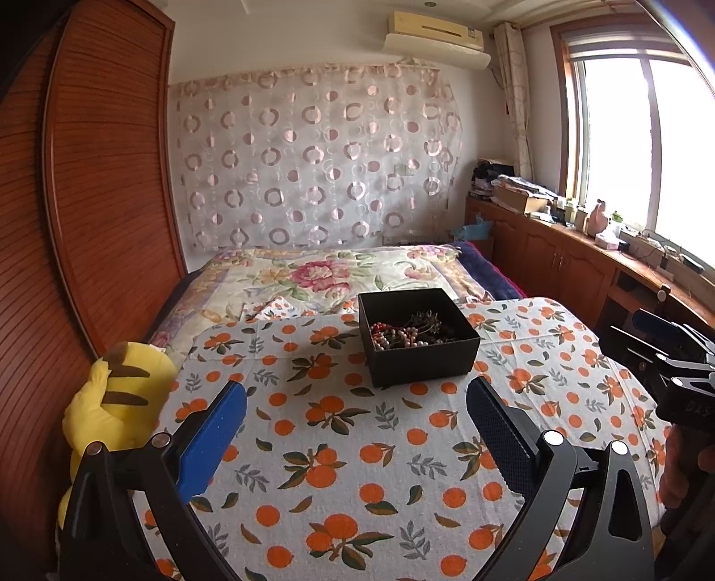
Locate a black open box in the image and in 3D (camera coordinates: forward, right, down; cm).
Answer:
[425,362], at (29.8, 7.6, 6.6)

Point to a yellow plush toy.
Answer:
(116, 402)

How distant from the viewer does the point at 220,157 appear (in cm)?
171.1

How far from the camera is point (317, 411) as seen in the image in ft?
0.926

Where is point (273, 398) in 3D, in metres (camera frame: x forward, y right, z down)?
(0.297, -0.098, 0.110)

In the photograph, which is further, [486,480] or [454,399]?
[454,399]

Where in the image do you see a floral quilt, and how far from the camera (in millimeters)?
[331,273], 1242 millimeters

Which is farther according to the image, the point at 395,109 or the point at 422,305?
the point at 395,109

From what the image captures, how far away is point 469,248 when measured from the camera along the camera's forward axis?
1.463 m

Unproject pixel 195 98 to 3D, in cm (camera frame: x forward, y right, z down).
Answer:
(140.2, -126.6, -160.6)

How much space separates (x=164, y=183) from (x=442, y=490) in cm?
140.1

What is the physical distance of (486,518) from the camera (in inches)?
6.43

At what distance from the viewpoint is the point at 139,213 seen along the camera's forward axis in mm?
779

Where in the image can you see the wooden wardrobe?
(67, 224)

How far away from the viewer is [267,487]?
200 mm

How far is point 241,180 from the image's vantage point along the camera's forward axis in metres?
1.836

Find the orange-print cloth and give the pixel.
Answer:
(340, 452)

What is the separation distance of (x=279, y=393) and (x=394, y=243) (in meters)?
2.115

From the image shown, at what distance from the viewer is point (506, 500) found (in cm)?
17.4

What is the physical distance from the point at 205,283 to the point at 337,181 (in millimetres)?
1353

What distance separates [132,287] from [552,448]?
44.28 inches

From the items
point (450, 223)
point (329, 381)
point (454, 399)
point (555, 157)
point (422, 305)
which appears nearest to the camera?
point (454, 399)
